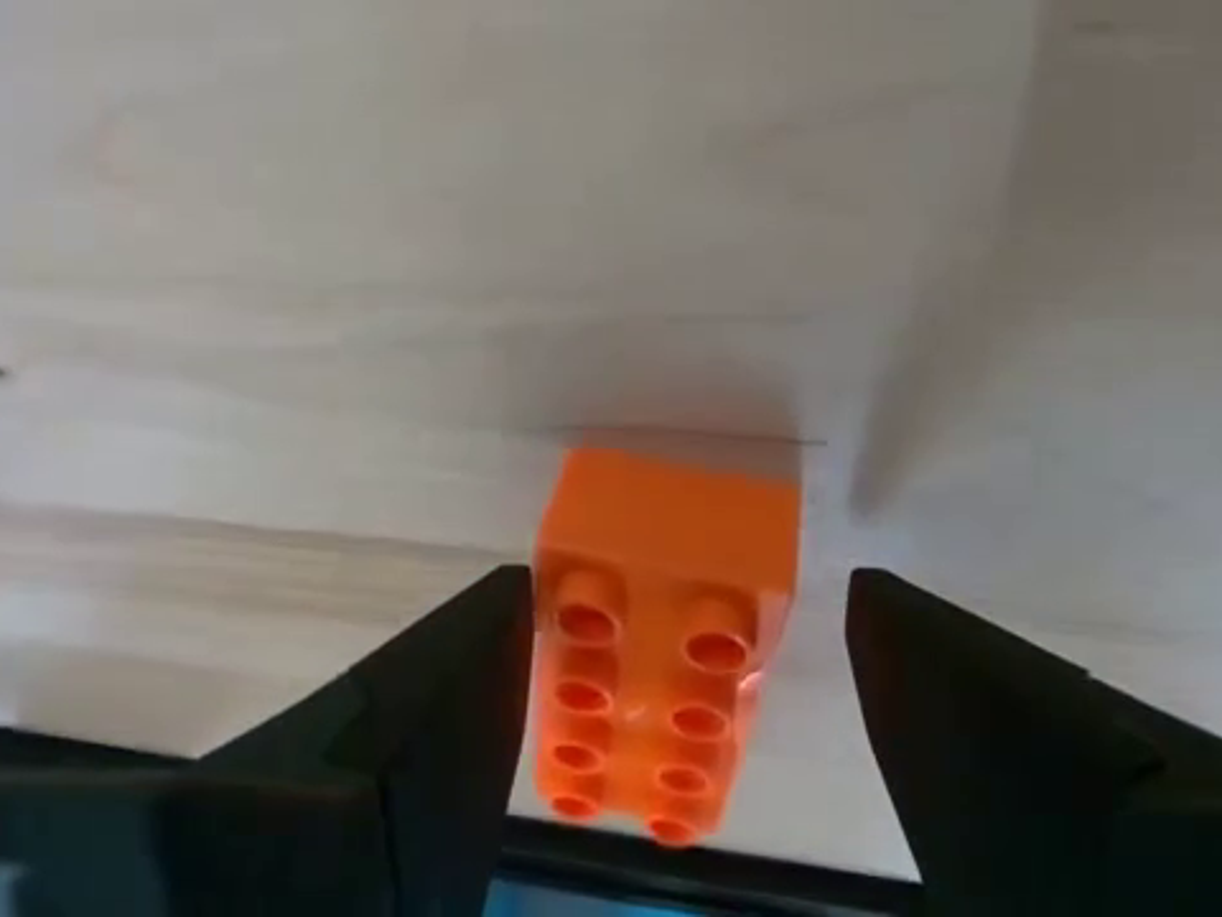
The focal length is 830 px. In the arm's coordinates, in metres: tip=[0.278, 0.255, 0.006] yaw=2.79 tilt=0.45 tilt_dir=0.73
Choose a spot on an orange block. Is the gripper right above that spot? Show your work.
Orange block: pixel (660, 645)
Where the gripper would land: (700, 591)
Error right in the image: about -0.004 m
Error up in the image: about 0.001 m
Image right, in the arm's axes = (cos(yaw), sin(yaw)) = (cos(2.79), sin(2.79)) = (-0.939, 0.344)
Image up, in the arm's axes = (-sin(yaw), cos(yaw)) = (-0.344, -0.939)
Move = error right * image right + error up * image up = -0.004 * (-0.939, 0.344) + 0.001 * (-0.344, -0.939) = (0.003, -0.002) m
Target = tip + move = (0.278, 0.255) + (0.003, -0.002) = (0.281, 0.253) m
Distance to move = sqrt(0.003^2 + (-0.002)^2) = 0.004 m
Lined up (within 0.02 m)? 0.004 < 0.02, so yes
